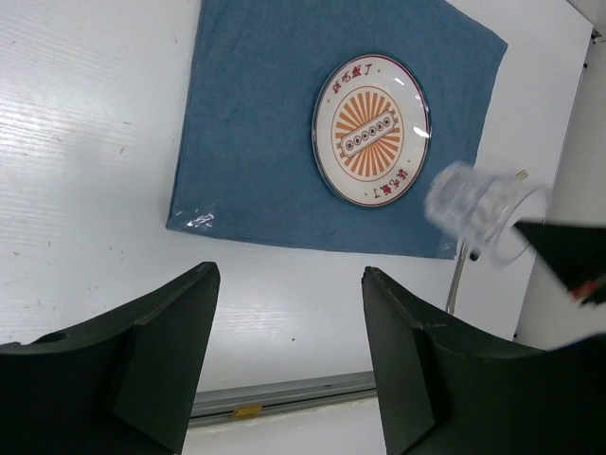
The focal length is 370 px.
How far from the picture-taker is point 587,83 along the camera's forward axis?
0.790 metres

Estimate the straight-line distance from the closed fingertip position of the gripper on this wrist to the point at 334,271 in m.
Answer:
0.378

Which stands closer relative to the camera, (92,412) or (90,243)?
(92,412)

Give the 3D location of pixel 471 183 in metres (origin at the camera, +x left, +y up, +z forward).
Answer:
(-0.166, 0.047, 0.366)

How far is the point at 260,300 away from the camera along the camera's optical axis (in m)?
0.472

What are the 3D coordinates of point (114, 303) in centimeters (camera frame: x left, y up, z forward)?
(19.7, -7.6, 38.5)

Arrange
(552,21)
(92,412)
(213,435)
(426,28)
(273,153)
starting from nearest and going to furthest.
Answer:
(92,412) < (273,153) < (213,435) < (426,28) < (552,21)

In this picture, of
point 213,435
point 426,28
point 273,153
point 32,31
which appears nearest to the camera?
point 32,31

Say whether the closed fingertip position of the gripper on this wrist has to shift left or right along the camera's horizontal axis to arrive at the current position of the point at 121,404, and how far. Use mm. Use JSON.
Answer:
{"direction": "left", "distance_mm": 30}

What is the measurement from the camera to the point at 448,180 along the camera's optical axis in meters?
0.380

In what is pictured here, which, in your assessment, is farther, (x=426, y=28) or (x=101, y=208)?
(x=426, y=28)

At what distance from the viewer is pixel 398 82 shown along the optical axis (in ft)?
1.646

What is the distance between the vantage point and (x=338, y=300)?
53.7cm

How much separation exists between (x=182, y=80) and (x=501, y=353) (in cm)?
39.0

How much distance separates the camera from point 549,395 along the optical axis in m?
0.041

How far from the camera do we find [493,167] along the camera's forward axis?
0.657m

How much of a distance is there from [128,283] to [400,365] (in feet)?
1.191

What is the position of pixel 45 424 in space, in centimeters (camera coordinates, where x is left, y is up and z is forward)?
(4.0, -3.0, 5.7)

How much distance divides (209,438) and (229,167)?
339 mm

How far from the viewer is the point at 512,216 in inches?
13.88

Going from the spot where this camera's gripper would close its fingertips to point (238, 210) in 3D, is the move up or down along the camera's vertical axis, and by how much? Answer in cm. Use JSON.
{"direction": "up", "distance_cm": 3.9}

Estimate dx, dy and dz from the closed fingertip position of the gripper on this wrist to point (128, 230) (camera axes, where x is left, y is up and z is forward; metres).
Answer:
(0.172, 0.017, 0.228)

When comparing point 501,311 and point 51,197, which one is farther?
point 501,311

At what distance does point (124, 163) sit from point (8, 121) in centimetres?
9.5

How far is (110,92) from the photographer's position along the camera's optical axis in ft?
1.136

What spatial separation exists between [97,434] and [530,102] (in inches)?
31.85

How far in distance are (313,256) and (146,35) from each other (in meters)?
0.312
